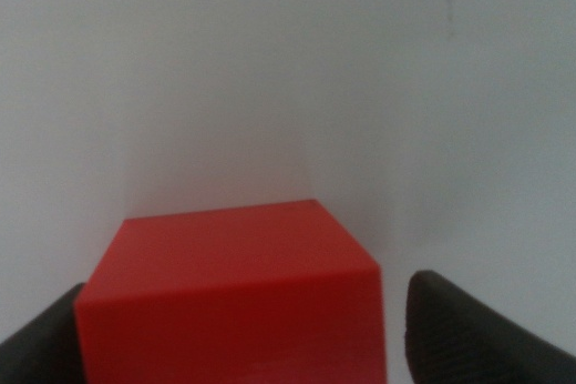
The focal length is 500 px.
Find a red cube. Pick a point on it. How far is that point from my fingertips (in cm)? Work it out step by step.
Where the fingertips would meet: at (261, 319), depth ≈ 11.9 cm
Red cube: at (228, 301), depth ≈ 9.4 cm
Ahead = object depth − fingertip depth = 9.4 − 11.9 = -2.5 cm
Right of the fingertips ≈ -0.7 cm
Down from the fingertips ≈ -1.0 cm
Distance = √(ahead² + right² + down²) = √((-2.5)² + (-0.7)² + (-1.0)²) = 2.8 cm
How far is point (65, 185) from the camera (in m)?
0.134
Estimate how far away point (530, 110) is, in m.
0.137
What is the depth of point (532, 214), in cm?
14.1
